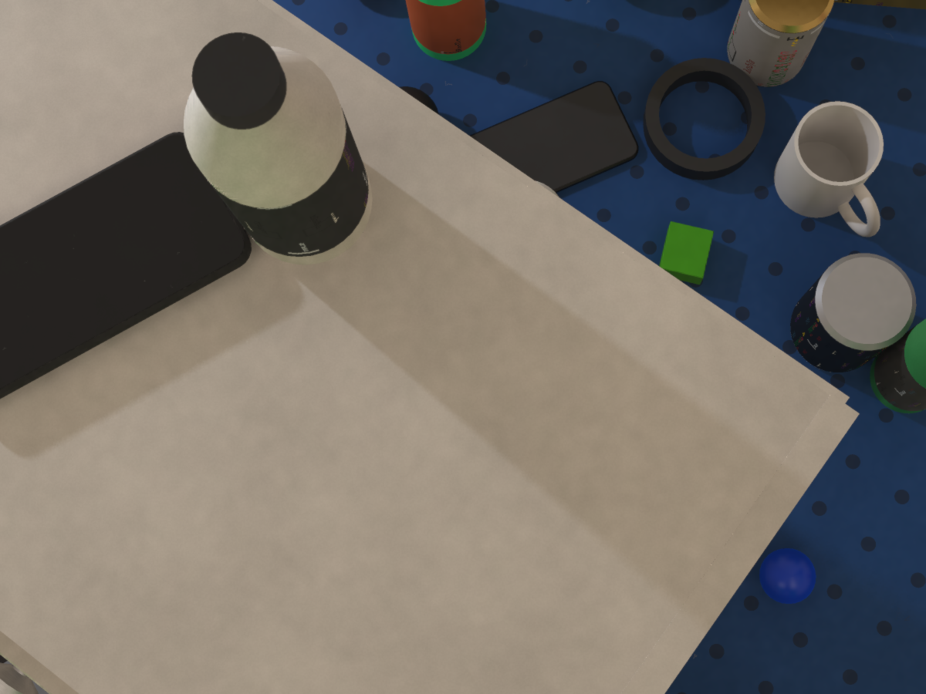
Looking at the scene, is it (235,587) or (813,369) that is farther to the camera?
(813,369)

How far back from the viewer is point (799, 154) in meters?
1.076

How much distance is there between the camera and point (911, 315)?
40.61 inches

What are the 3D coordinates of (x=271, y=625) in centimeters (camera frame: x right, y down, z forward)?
(-8.0, 11.7, 58.7)

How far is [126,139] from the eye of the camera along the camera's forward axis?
628 millimetres

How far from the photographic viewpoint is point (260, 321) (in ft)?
2.003

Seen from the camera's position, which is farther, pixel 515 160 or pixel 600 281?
pixel 515 160

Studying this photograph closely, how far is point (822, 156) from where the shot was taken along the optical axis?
3.819ft

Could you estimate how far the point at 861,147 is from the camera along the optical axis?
1.122m

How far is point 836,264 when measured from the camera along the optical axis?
1.041 meters

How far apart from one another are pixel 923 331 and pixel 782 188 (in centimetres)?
19.8

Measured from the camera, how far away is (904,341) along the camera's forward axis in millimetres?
1036

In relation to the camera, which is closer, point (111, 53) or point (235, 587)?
point (235, 587)

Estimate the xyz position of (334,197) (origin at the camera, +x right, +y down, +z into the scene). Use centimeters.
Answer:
(-5.0, -5.9, 54.7)

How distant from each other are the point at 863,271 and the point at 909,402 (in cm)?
12.0

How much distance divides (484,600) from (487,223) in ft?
0.534

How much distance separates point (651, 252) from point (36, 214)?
64.5 cm
